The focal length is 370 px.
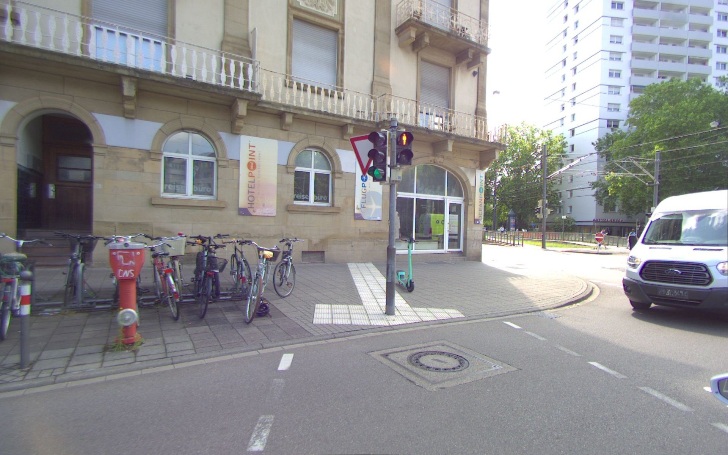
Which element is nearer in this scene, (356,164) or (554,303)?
(356,164)

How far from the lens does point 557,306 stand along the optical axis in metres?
7.86

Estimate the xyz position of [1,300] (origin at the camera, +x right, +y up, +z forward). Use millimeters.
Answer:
(-4128, -766, 4219)

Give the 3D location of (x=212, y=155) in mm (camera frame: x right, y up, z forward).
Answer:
(-4355, 2034, 10521)

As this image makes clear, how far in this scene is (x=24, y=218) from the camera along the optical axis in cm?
1045

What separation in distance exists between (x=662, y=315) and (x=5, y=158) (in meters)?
13.8

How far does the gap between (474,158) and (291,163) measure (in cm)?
816

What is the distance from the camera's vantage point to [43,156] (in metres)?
10.6

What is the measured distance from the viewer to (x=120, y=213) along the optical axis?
365 inches

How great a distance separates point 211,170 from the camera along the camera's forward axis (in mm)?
10576

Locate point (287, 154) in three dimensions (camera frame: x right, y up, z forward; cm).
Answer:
(-243, 222, 1141)

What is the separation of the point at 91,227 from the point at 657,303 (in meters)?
12.9

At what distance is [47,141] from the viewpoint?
418 inches

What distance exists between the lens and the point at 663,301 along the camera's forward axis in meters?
8.14

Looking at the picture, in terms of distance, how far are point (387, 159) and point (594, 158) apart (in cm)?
6948

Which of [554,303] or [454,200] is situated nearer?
[554,303]

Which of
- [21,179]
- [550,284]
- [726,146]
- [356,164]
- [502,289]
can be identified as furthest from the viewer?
[726,146]

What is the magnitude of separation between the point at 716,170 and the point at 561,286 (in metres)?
53.0

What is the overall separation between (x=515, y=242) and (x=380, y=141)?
93.9ft

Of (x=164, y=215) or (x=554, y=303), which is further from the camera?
(x=164, y=215)

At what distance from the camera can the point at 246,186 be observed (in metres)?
10.8

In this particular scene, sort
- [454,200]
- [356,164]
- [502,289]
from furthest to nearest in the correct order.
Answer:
[454,200], [502,289], [356,164]

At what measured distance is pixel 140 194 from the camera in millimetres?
9456
